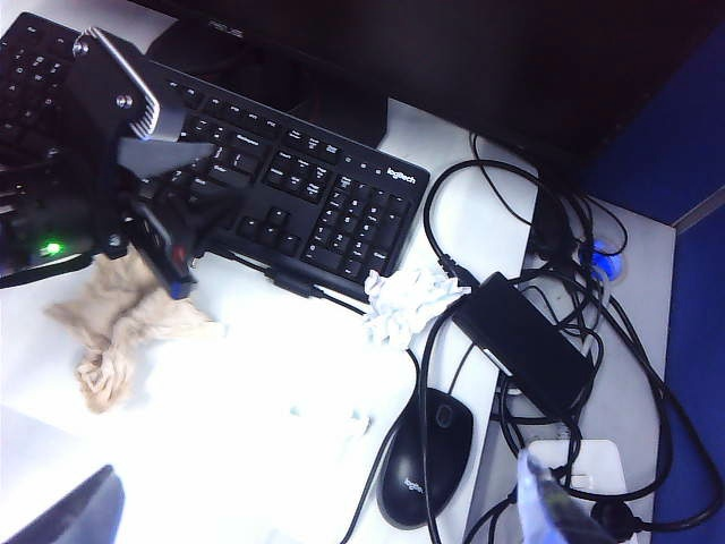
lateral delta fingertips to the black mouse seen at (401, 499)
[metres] The side-to-side move that centers the gripper on the black mouse seen at (401, 499) is 0.030 metres right.
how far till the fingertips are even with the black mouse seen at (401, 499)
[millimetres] The fingertips would come level with the black mouse seen at (401, 499) after a forward move of 182 millimetres.
